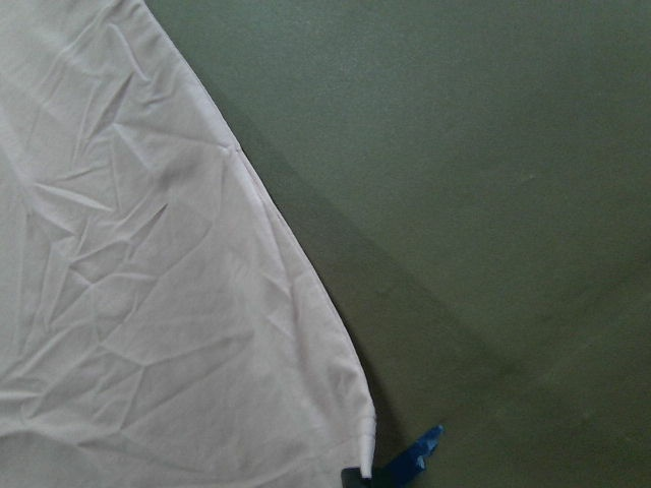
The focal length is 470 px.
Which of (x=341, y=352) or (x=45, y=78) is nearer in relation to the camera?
(x=341, y=352)

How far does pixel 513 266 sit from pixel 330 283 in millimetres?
75

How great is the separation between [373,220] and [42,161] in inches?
7.29

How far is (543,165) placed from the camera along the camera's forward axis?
18.9 centimetres

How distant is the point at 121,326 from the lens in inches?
9.00

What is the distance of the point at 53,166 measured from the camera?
0.829ft

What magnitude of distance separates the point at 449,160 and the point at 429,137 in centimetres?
1.3

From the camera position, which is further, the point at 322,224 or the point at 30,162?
the point at 30,162

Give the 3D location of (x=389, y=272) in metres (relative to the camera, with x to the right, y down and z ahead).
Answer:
(0.026, 0.013, 0.199)

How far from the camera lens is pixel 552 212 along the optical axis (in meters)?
0.19

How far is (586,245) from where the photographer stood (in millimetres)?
181

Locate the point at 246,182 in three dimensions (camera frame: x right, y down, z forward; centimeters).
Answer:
(-3.8, -2.8, 22.1)

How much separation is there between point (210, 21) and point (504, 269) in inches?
7.39

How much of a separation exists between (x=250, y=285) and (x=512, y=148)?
12.7 centimetres

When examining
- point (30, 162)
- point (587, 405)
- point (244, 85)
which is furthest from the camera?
point (30, 162)

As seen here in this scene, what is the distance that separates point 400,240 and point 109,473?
173 millimetres

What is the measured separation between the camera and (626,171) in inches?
7.14

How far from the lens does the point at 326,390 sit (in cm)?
19.8

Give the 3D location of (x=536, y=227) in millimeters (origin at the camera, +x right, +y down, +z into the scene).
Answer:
(83, -6, 187)

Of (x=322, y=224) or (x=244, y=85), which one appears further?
(x=244, y=85)

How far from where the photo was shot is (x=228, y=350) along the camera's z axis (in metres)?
0.21

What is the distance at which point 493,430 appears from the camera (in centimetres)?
18.0

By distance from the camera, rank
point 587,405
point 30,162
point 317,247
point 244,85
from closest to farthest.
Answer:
point 587,405 → point 317,247 → point 244,85 → point 30,162
